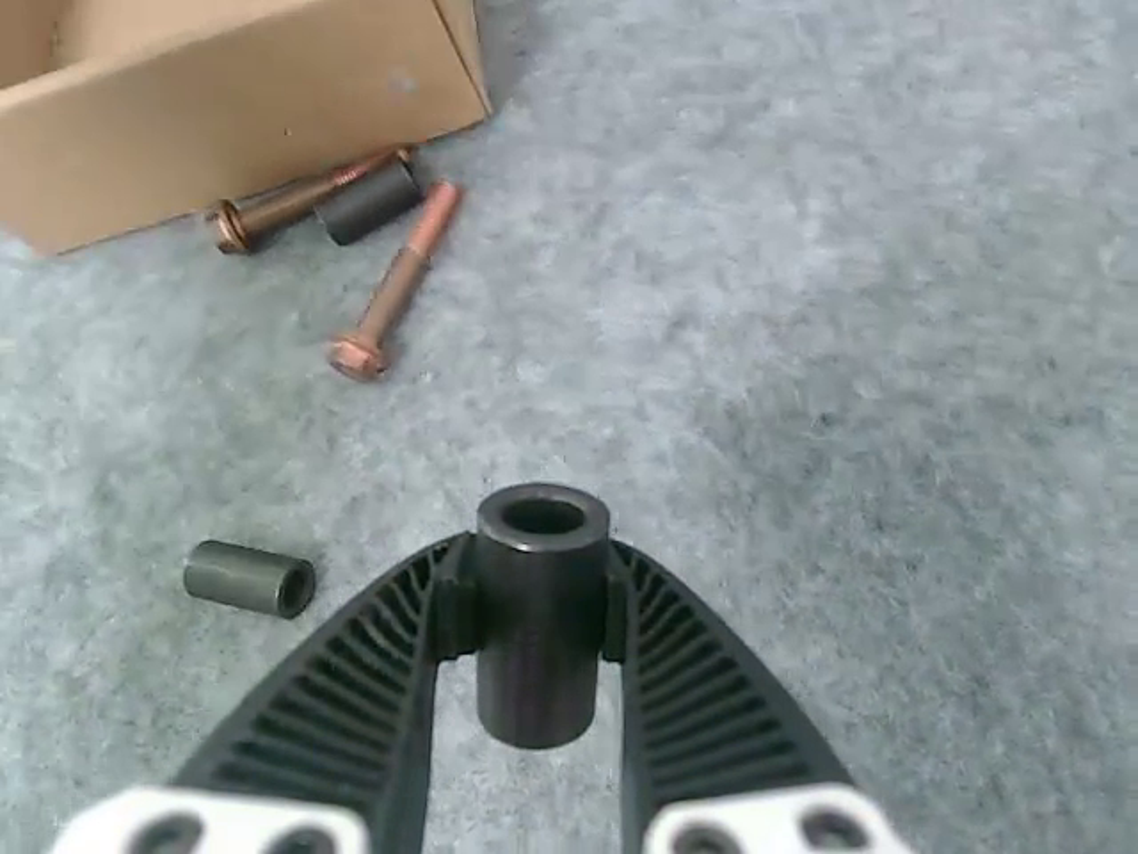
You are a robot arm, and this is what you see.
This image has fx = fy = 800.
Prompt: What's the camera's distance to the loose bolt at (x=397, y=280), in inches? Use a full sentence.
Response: The distance from the camera to the loose bolt at (x=397, y=280) is 10.4 inches.

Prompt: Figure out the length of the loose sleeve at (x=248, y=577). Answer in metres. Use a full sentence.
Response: Lengthwise, the loose sleeve at (x=248, y=577) comes in at around 0.040 metres.

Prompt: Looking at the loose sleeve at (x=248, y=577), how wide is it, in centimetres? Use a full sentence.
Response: In reality, the loose sleeve at (x=248, y=577) is 1.8 centimetres wide.

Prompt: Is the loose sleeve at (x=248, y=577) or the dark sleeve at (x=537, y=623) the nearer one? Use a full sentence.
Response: Of the loose sleeve at (x=248, y=577) and the dark sleeve at (x=537, y=623), the one in front from the camera's view is the dark sleeve.

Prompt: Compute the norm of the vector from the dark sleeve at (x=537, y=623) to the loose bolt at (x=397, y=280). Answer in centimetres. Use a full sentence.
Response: The distance separating the dark sleeve at (x=537, y=623) and the loose bolt at (x=397, y=280) is roughly 17.5 centimetres.

